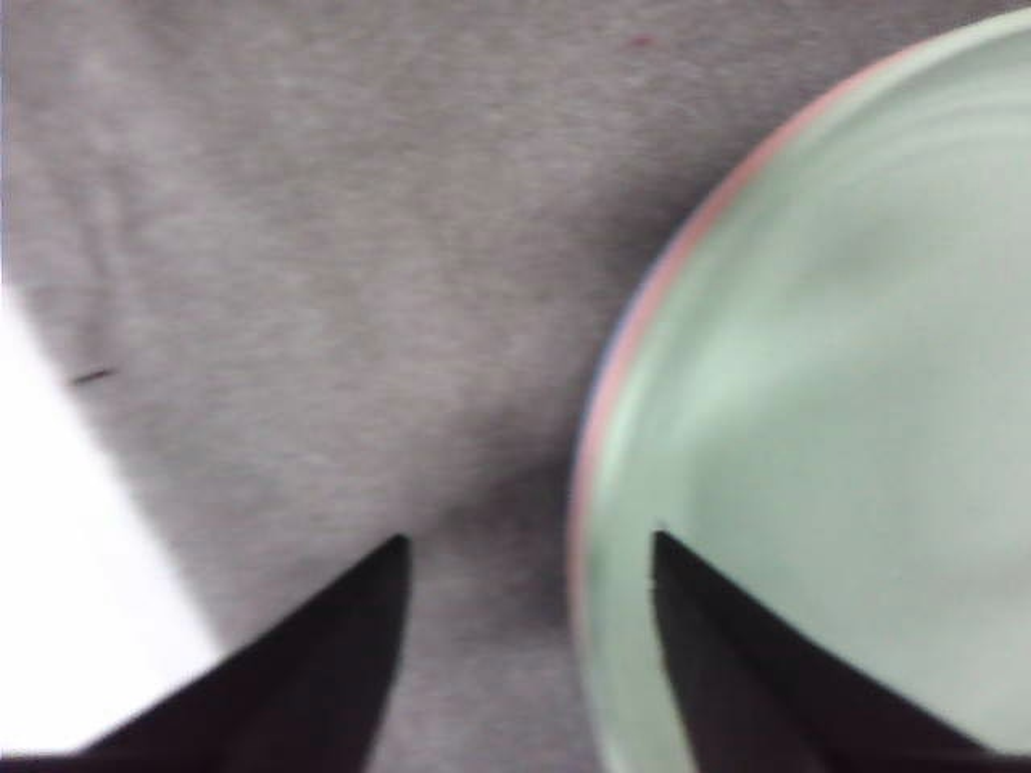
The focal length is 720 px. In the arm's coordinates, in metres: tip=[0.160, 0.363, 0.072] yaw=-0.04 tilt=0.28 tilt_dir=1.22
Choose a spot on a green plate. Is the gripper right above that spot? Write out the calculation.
Green plate: at (811, 403)
Going straight down, the gripper lands at: (514, 489)
Error right in the picture ≈ 0.066 m
Error up in the picture ≈ 0.022 m
Picture right, in the arm's axes = (cos(yaw), sin(yaw)) = (cos(-0.04), sin(-0.04)) = (0.999, -0.040)
Picture up, in the arm's axes = (-sin(yaw), cos(yaw)) = (0.040, 0.999)
Move = error right * picture right + error up * picture up = 0.066 * (0.999, -0.040) + 0.022 * (0.040, 0.999) = (0.067, 0.019) m
Target = tip + move = (0.160, 0.363) + (0.067, 0.019) = (0.227, 0.382) m
Length of the move = sqrt(0.067^2 + 0.019^2) = 0.070 m
Lined up (within 0.02 m)? 0.070 >= 0.02, so no
